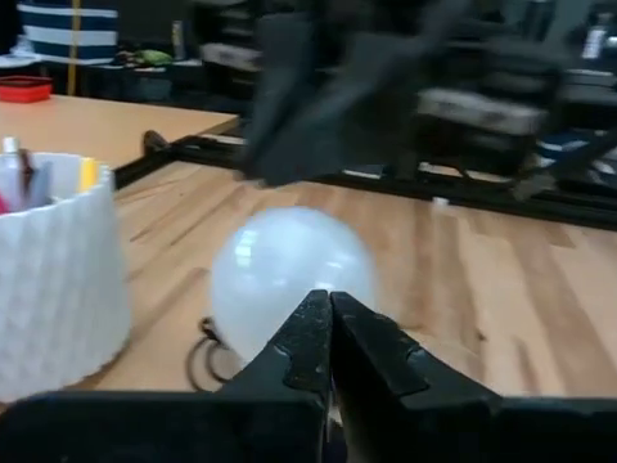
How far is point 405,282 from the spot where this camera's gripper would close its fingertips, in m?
0.301

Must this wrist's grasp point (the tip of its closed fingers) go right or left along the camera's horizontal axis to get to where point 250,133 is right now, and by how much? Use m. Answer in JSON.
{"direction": "left", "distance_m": 0.025}

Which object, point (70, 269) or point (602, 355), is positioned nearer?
point (70, 269)

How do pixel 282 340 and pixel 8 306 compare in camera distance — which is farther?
pixel 8 306

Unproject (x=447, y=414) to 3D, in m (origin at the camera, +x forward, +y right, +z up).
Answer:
(0.046, 0.015, -0.020)

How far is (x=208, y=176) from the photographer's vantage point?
0.619m

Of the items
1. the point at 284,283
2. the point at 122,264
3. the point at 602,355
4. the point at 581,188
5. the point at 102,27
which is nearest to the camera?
the point at 284,283

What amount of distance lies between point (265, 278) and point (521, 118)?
13.0 centimetres

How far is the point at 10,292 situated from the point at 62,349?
4.7cm

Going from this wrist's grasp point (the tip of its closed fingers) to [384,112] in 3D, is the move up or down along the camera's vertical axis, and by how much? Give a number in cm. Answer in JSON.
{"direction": "up", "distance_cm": 7.1}

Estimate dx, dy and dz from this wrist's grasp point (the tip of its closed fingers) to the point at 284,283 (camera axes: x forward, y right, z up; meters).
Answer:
(0.014, -0.009, 0.005)

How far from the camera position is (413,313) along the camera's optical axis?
13.98 inches

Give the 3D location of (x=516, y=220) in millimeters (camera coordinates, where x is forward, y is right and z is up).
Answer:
(556, 267, 14)

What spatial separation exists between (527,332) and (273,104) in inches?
11.45

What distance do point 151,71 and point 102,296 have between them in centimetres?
215.2

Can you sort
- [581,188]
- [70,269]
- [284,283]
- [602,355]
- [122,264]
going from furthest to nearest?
1. [581,188]
2. [602,355]
3. [122,264]
4. [70,269]
5. [284,283]

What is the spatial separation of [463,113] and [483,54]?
24 mm

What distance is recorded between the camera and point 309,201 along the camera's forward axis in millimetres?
564

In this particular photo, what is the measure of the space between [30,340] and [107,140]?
63.6 cm

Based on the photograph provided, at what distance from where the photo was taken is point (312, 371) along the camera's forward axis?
0.208ft

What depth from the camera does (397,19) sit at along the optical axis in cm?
19.1

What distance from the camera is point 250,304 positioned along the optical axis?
0.412 feet

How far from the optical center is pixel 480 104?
181 mm

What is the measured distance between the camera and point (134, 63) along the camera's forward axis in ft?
7.170

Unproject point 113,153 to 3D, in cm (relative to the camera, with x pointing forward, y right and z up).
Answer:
(69.8, -33.9, 13.5)

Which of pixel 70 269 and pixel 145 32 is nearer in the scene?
pixel 70 269

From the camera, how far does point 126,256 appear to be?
39.5cm
